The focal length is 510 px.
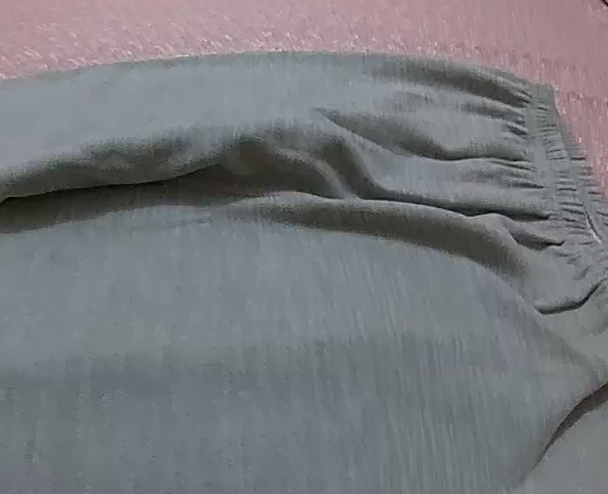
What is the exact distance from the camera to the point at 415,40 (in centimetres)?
40.7

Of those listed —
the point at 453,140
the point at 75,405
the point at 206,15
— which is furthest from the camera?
the point at 206,15

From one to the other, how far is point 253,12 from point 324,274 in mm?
343

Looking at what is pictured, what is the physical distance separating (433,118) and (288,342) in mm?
185

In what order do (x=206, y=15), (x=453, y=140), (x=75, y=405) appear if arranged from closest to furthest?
(x=75, y=405), (x=453, y=140), (x=206, y=15)

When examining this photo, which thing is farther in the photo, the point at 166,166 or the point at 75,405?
the point at 166,166

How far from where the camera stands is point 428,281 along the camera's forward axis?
196 mm

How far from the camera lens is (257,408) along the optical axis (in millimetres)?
153

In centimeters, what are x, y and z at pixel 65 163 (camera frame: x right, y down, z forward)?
(-10.2, -4.1, 20.7)

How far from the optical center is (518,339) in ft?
0.593

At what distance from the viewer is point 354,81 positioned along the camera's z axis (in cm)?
32.5

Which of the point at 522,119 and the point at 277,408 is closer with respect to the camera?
the point at 277,408

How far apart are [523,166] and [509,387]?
0.146 meters

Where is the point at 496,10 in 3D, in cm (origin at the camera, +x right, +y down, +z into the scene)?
(24.0, -28.2, 52.2)

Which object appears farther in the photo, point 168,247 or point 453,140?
point 453,140

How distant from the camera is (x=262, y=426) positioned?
149 mm

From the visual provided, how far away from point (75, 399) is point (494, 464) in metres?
0.141

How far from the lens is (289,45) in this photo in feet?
1.246

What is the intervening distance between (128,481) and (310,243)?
11.4 cm

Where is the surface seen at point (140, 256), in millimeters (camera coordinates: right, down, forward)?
(-63, 3, 192)

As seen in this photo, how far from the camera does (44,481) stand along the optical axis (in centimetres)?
12.8

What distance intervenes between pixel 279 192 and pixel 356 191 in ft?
0.112

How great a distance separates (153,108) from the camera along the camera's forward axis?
11.48 inches
